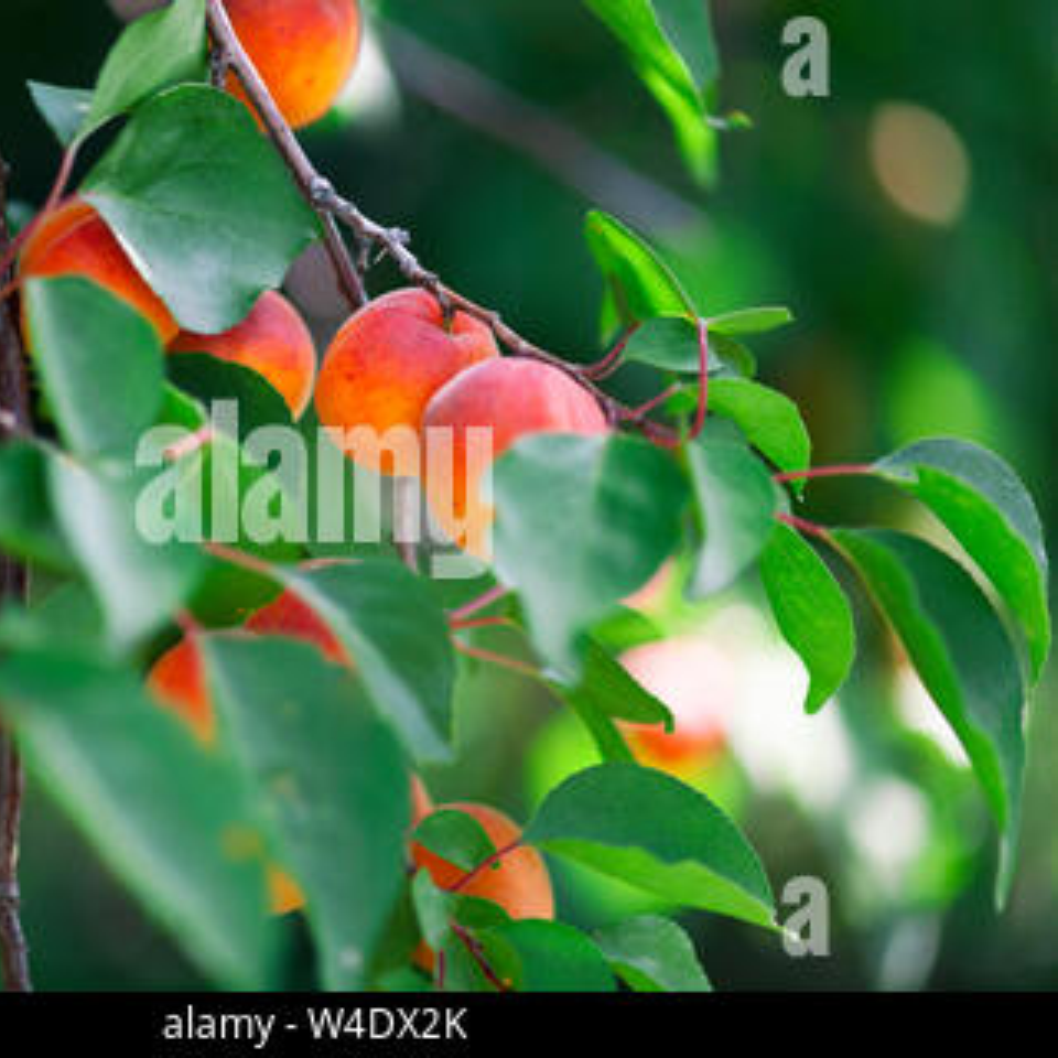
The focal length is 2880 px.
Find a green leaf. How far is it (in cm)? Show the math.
Pixel: (953, 659)
Edge pixels: (891, 530), (1010, 884)
Span in pixels = √((1010 − 891)² + (884 − 530)²) = 373 px
Real span ≈ 8.1 cm
Distance from the camera = focal length × real span ÷ span in pixels = 2880 × 8.1 ÷ 373 = 62.5 cm
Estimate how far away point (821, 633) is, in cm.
66.4
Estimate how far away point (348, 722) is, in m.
0.547
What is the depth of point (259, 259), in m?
0.662
